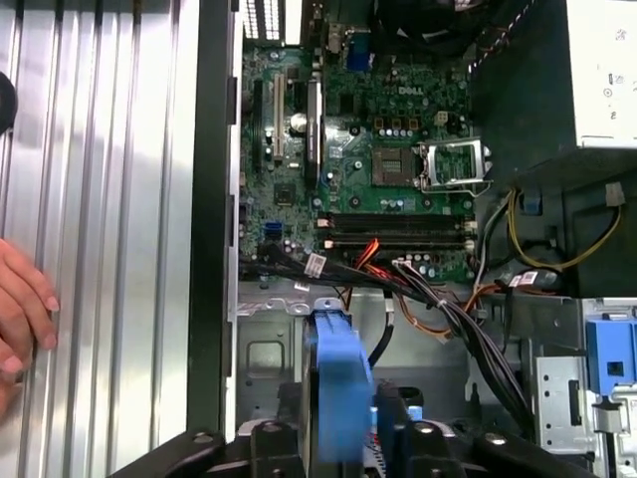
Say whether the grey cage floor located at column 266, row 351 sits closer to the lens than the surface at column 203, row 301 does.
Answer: nope
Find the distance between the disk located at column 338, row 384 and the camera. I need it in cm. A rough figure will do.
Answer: 12 cm
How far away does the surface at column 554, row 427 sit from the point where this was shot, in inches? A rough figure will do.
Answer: 10 in
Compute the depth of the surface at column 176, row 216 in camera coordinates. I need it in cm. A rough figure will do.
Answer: 40 cm
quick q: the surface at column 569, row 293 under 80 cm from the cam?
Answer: yep
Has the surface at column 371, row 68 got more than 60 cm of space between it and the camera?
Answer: nope
